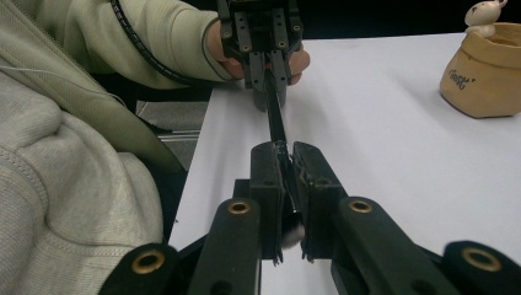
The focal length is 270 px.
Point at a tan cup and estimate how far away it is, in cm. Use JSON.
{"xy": [479, 85], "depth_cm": 26.8}
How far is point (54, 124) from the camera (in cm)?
23.3
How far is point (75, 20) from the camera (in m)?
0.355
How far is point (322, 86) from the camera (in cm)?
35.7
